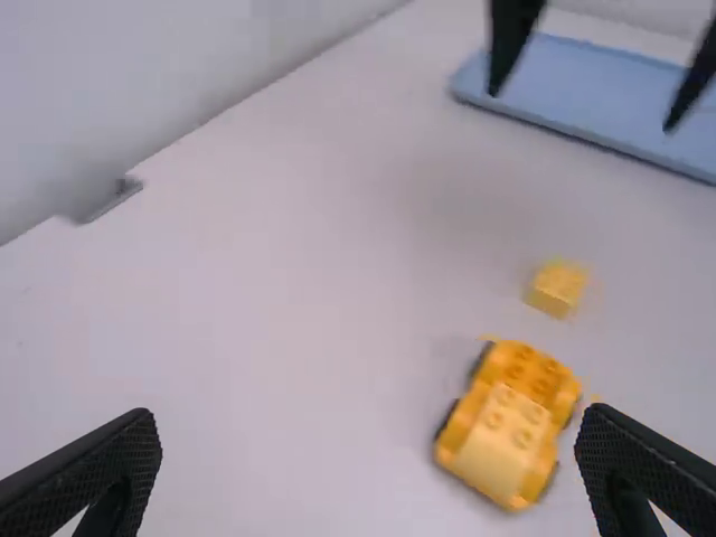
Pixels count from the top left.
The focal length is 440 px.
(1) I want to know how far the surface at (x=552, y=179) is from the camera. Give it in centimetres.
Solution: 43.5 centimetres.
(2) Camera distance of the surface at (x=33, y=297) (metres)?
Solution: 0.301 metres.
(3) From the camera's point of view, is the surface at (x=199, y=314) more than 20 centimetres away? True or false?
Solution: True.
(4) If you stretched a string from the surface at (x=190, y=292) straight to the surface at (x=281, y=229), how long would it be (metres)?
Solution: 0.089 metres.
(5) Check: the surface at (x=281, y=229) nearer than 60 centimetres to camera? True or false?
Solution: True.
